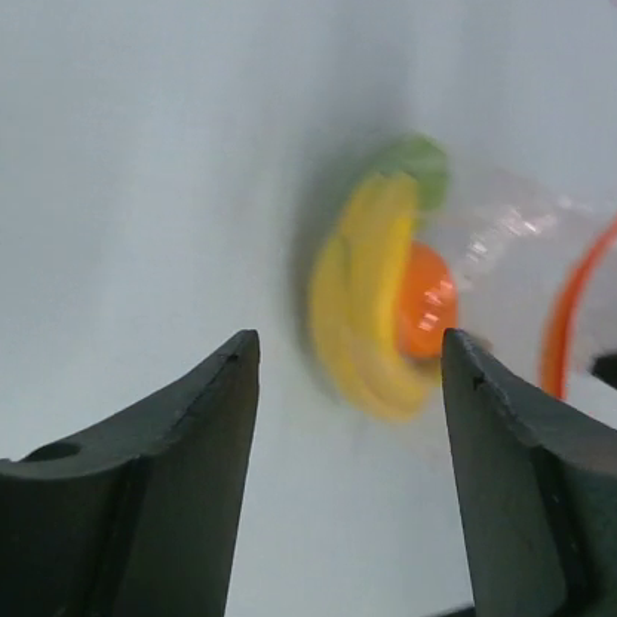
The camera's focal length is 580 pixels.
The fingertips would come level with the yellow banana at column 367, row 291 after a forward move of 13.0 cm.
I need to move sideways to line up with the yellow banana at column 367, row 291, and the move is 1.1 cm to the right.
